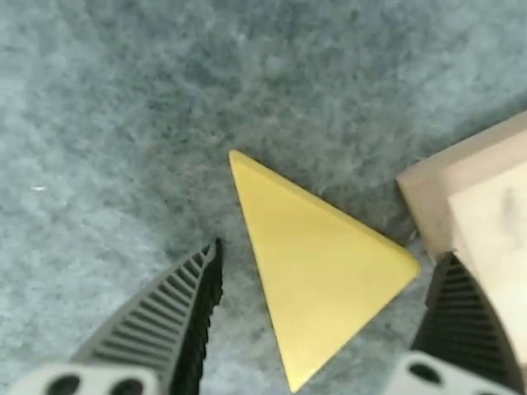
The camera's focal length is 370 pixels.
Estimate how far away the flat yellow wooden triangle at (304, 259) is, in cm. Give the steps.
True size ≈ 4.4 cm
Opposite edges: (258, 272), (387, 238)
Apparent size = sqrt((387 - 258)^2 + (272 - 238)^2) = 133 px
Depth = focal length * true size / apparent size = 370 * 4.4 / 133 = 12.2 cm
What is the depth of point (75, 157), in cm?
11.3
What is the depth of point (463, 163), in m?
0.105
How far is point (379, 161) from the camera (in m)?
0.115
